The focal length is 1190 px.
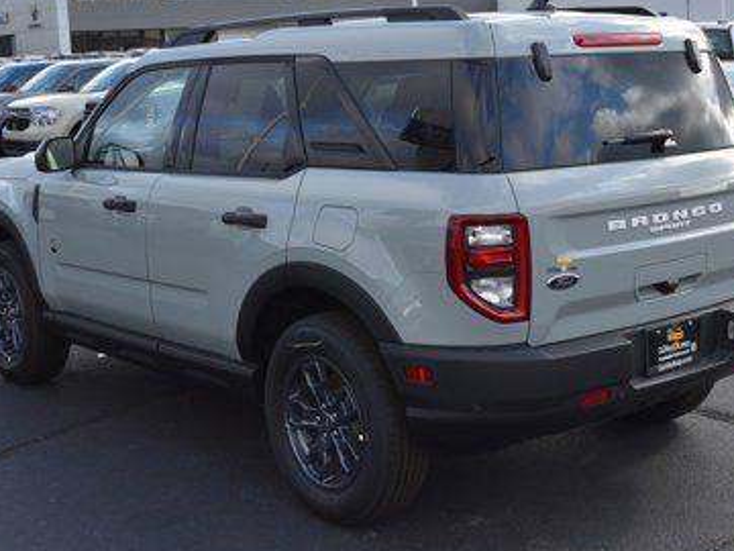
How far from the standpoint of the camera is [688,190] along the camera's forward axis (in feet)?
14.5

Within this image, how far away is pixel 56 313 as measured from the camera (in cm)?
616

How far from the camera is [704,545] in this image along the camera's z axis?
418 centimetres

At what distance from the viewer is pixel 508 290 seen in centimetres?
395

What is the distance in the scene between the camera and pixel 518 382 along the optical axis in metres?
3.95

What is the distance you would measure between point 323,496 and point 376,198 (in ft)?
3.86

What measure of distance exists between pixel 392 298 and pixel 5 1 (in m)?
61.4

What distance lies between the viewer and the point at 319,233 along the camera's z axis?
4360mm

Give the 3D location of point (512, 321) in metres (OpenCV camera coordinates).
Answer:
(0.49, 0.15, 3.96)

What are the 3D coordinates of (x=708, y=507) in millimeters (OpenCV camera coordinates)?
(1300, 881, 4517)

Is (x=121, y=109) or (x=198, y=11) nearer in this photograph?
(x=121, y=109)

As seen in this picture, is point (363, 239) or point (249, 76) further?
point (249, 76)

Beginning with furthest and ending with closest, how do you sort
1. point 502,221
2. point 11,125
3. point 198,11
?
point 198,11 → point 11,125 → point 502,221

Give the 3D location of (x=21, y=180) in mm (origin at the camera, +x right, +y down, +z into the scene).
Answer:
(-1806, -499, 6349)

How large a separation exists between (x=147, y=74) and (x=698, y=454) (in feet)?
9.93

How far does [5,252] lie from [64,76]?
15046mm

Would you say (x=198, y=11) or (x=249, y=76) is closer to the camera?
(x=249, y=76)

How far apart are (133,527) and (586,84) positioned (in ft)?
7.76

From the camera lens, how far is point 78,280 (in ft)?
19.3

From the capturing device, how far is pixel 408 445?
4.27 m

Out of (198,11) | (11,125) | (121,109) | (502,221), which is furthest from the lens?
(198,11)

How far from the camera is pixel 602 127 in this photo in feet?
14.1

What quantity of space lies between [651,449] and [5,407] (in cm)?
327
